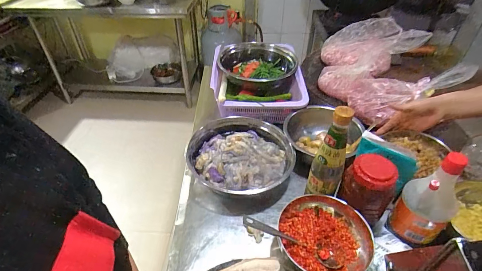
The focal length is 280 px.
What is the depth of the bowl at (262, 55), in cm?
97.2
